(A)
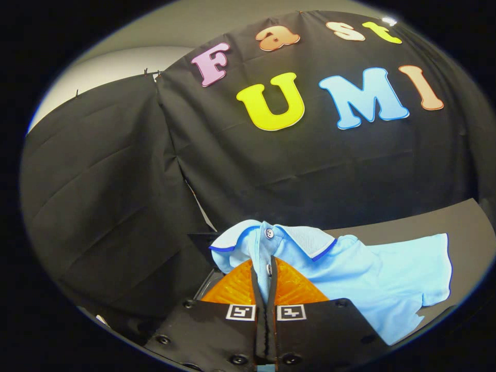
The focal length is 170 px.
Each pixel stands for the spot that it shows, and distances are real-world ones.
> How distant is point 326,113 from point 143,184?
100.2 cm
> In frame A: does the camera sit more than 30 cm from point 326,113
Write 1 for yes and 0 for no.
1
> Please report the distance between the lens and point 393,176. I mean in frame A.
58.3 cm
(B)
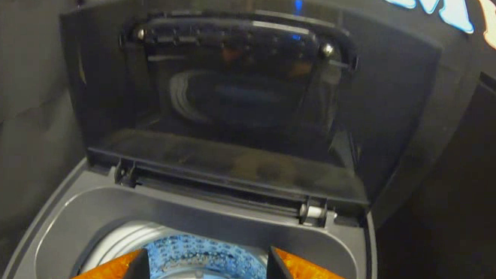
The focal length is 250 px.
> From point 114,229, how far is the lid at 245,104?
25.0 cm
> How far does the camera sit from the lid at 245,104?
21.8 cm
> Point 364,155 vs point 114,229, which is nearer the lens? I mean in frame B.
point 364,155
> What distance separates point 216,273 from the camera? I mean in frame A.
57.0 cm
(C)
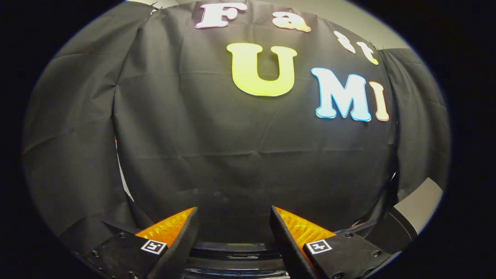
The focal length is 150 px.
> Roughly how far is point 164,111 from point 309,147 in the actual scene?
64.4 cm
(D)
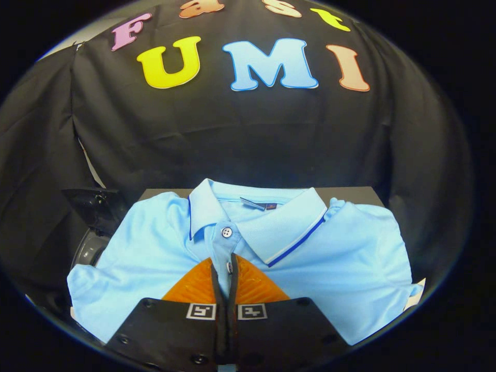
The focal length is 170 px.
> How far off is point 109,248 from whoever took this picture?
15.1 cm
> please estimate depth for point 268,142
74.2 cm
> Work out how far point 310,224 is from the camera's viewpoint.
17.5 cm
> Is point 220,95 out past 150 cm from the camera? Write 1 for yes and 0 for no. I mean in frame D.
0
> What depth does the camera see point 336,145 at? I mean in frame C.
65.3 cm
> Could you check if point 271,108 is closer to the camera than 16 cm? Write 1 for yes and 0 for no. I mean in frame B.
0
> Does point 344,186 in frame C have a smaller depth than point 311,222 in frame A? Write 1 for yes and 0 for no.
1
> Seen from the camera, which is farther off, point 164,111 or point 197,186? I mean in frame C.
point 197,186
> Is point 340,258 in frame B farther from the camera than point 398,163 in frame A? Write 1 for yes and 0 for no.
0
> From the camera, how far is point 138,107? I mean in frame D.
60.5 cm
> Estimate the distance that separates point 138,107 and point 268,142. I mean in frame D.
66.3 cm
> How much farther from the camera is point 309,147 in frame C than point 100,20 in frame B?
48.0 cm
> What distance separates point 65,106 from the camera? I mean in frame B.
53.7 cm
